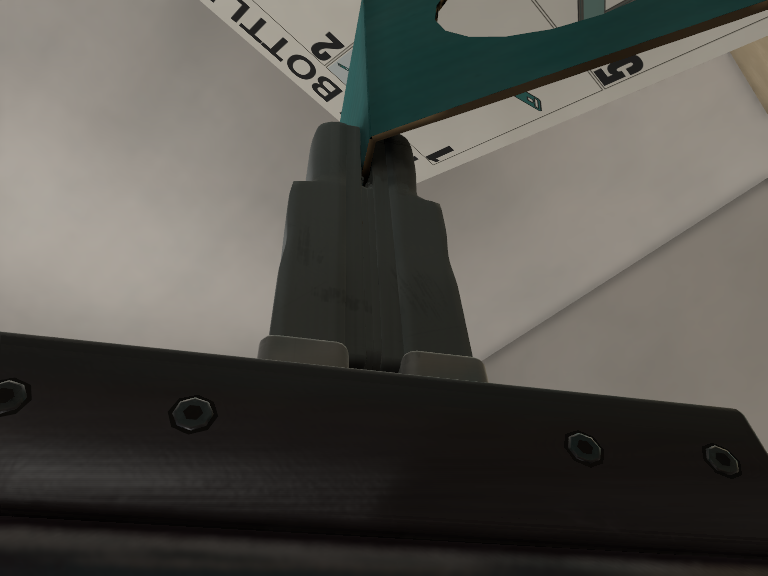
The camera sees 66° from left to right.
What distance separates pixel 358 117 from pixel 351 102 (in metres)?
0.034

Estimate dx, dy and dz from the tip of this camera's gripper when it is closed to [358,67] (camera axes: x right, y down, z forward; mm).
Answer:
(0, -36, 22)

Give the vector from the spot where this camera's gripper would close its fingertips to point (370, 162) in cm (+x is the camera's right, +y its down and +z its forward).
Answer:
(0.5, 0.2, -2.5)

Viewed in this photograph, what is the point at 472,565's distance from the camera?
0.178ft

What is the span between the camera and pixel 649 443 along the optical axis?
7.0cm

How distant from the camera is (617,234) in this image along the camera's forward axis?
86.6 cm

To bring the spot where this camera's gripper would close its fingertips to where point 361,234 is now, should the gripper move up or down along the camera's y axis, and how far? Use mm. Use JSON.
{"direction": "down", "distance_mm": 19}

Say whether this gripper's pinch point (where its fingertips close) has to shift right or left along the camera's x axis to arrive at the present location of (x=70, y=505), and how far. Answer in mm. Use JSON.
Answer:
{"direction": "left", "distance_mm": 20}

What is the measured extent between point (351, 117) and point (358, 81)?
12 mm

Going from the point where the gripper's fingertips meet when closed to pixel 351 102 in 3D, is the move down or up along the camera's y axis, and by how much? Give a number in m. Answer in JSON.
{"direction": "up", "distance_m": 0.029}

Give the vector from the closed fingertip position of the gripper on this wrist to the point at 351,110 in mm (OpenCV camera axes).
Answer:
(-2, -25, 27)

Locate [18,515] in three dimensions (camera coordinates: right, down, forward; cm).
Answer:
(-3.2, 2.0, 5.2)

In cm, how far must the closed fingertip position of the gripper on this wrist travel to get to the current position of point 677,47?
21.6

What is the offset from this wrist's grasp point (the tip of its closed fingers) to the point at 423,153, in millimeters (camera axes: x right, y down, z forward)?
(35, -65, 259)

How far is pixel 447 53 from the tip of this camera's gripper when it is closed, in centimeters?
3.7

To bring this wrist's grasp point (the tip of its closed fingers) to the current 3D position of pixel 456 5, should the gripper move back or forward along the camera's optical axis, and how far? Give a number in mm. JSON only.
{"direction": "forward", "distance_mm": 151}

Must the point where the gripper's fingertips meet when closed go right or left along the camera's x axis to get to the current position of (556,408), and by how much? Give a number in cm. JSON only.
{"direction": "right", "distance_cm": 2.8}

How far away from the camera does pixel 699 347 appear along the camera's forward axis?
0.756 meters

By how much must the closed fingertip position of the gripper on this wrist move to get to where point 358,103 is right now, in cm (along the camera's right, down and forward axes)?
(0.1, -2.0, 0.6)
